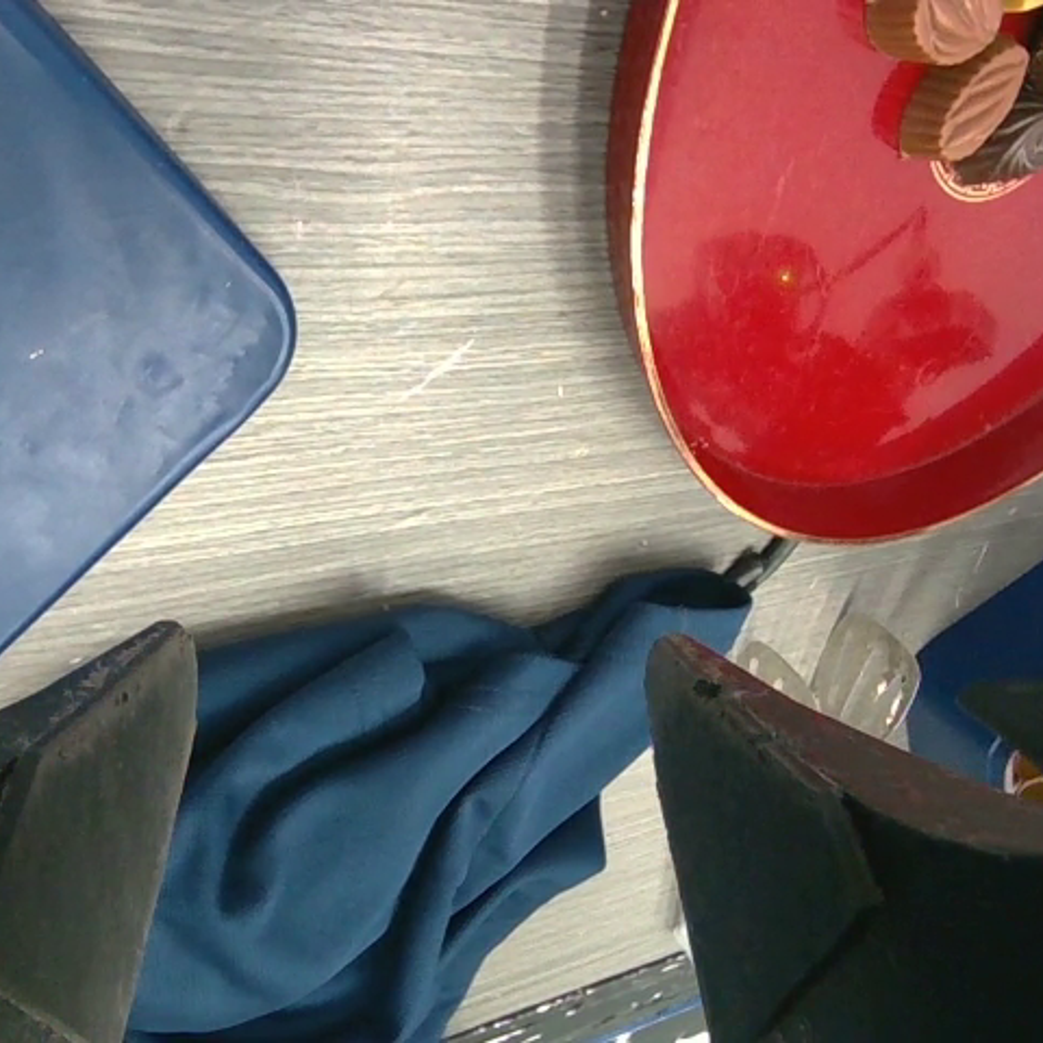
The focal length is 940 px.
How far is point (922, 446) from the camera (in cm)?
36.0
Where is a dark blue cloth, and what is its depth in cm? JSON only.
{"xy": [416, 733], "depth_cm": 28.6}
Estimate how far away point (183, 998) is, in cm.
27.5
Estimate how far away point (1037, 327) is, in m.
0.350
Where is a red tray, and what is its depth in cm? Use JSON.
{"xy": [896, 335], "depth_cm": 32.1}
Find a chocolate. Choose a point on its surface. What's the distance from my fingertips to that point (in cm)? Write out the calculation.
Where the fingertips would meet: pixel (416, 640), depth ~ 14.9 cm
Chocolate: pixel (965, 96), depth ~ 25.5 cm
Forward = object depth - fingertip depth = 25.5 - 14.9 = 10.6 cm
Right of the fingertips ~ 14.9 cm
Down from the fingertips ~ -13.6 cm
Distance = sqrt(forward**2 + right**2 + down**2) = sqrt(10.6**2 + 14.9**2 + (-13.6)**2) = 22.8 cm
